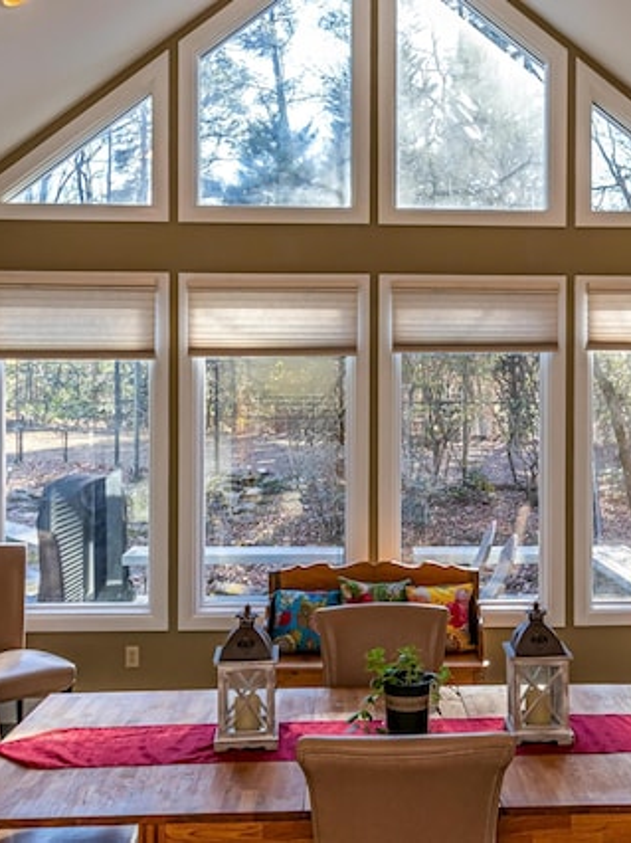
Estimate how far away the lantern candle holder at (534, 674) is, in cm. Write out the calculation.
Opposite edges: (535, 600), (540, 744)
Physical size ≈ 38.8 cm
Size in pixels = √((540 - 535)² + (744 - 600)²) = 144 px
Focal length ≈ 840 px
Distance = focal length × physical size / size in pixels = 840 × 38.8 / 144 = 226.3 cm
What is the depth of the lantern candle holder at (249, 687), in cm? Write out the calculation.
Opposite edges: (246, 604), (246, 749)
Physical size ≈ 38.7 cm
Size in pixels = 749 - 604 = 145 px
Distance = focal length × physical size / size in pixels = 840 × 38.7 / 145 = 224.2 cm
